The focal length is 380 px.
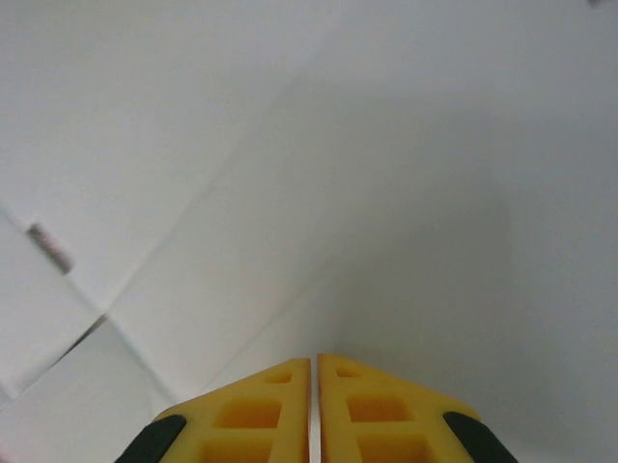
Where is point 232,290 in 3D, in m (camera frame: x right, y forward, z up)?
(-0.023, 0.110, -0.017)

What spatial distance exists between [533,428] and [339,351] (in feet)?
0.171

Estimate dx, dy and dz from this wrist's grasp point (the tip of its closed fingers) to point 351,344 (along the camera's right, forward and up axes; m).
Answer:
(0.010, 0.010, 0.005)

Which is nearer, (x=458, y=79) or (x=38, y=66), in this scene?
(x=458, y=79)

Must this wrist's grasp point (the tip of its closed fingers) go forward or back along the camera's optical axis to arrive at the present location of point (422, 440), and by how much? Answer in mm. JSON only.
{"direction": "back", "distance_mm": 35}

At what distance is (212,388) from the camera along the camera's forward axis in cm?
11.4

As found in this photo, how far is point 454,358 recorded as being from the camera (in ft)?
0.318

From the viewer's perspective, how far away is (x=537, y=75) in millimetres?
87

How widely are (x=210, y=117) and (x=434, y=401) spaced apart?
0.293 ft

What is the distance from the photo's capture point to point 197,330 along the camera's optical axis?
0.114 m

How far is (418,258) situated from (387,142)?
0.101 ft

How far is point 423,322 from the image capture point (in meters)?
0.098

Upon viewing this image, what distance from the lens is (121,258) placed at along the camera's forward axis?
11.7cm

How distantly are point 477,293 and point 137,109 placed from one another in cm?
10.8

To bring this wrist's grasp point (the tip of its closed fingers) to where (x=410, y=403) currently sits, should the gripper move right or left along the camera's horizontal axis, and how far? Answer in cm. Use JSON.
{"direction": "right", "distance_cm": 1.7}

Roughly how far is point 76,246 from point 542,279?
0.135 m

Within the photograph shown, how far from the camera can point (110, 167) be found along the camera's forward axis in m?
0.115

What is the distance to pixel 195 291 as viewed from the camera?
11.2cm

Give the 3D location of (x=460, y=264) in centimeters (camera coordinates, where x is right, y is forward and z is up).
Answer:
(3.8, 9.5, -0.8)

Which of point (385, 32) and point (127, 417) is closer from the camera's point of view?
point (385, 32)

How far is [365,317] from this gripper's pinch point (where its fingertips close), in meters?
0.020

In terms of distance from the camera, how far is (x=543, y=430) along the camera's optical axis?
0.094 m

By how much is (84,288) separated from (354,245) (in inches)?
3.51

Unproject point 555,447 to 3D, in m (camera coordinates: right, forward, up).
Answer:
(0.061, 0.093, -0.054)

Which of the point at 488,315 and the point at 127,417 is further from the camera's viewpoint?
the point at 127,417
